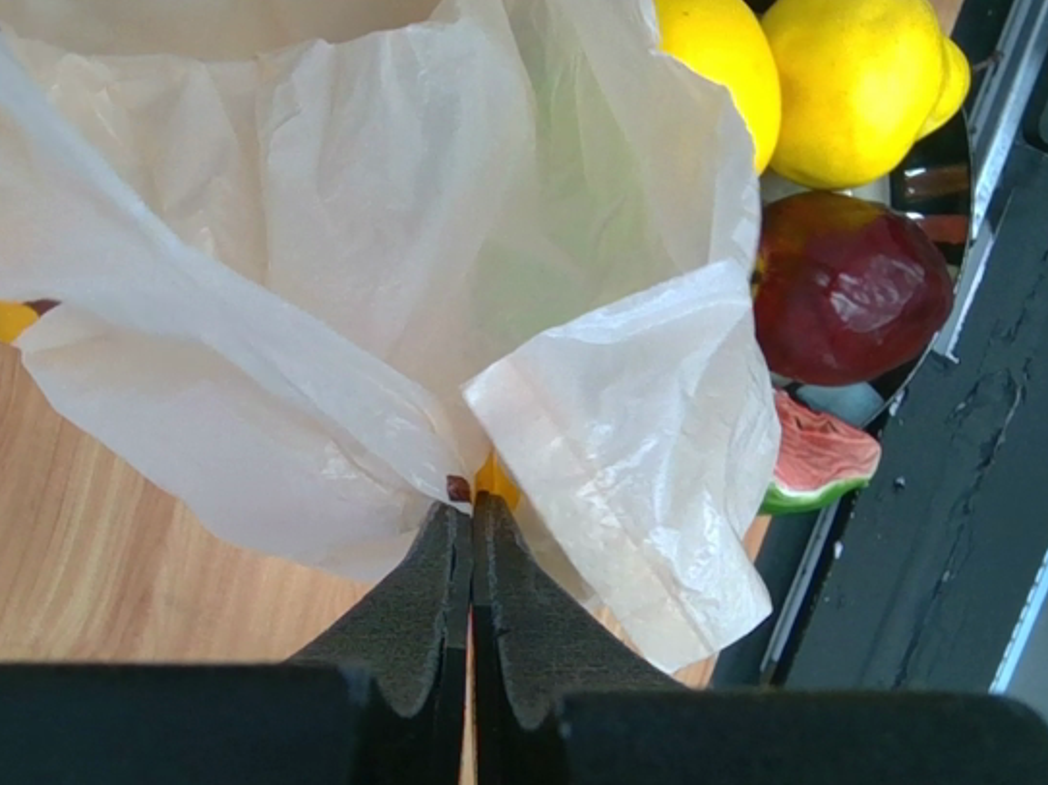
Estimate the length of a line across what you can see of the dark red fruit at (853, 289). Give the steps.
Physical size ≈ 6.5 cm
Edge pixels: (844, 383), (862, 202)
Size in pixels = sqrt((862 - 844)^2 + (383 - 202)^2) = 182 px
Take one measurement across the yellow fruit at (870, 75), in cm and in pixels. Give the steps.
Physical size ≈ 5.8 cm
Edge pixels: (780, 82), (949, 70)
Size in pixels = sqrt((949 - 780)^2 + (82 - 70)^2) = 169 px
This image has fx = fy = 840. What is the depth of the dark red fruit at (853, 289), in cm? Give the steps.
Depth = focal length * physical size / size in pixels = 840 * 6.5 / 182 = 30.0 cm
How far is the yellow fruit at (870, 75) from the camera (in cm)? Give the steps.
Depth = focal length * physical size / size in pixels = 840 * 5.8 / 169 = 28.8 cm
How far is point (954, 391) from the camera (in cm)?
39.5
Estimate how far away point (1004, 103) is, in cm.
37.4
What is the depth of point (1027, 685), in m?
0.434
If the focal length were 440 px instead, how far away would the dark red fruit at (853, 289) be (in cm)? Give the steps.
Depth = focal length * physical size / size in pixels = 440 * 6.5 / 182 = 15.7 cm
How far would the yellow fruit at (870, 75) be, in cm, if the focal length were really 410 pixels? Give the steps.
Depth = focal length * physical size / size in pixels = 410 * 5.8 / 169 = 14.1 cm
